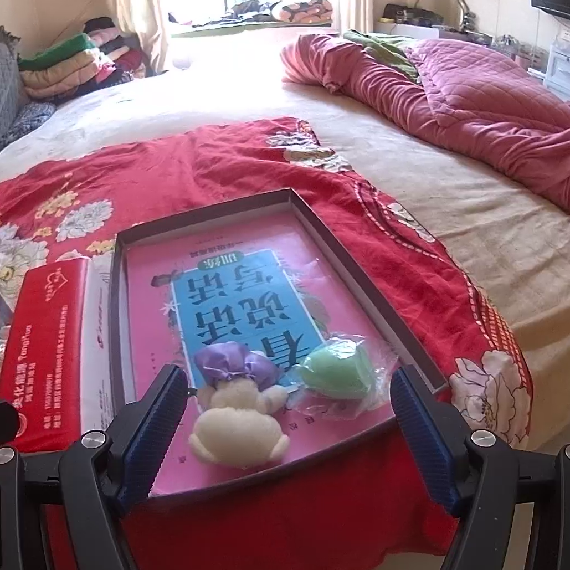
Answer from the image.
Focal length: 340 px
Q1. Is it true or false that the green sponge lies on the side of the white plush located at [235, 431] opposite the left?
A1. True

Q2. In image pixels, stepping by dx = x of the white plush minus x of the green sponge moves you which way, left or right?
A2. Left

